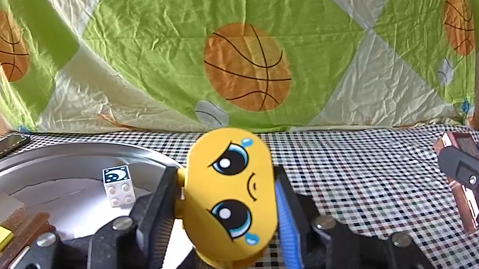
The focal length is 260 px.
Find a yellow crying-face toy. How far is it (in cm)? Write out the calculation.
Pixel: (227, 205)
Opposite edges: (182, 198), (275, 198)
Size in the image = 275 - 182 = 93 px
True size ≈ 3.8 cm
Distance from the camera = focal length × true size / size in the image = 260 × 3.8 / 93 = 10.6 cm
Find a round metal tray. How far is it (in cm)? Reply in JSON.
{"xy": [58, 180], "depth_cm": 28.4}
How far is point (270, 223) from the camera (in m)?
0.097
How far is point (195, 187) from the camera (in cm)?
10.5
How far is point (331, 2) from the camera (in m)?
0.419
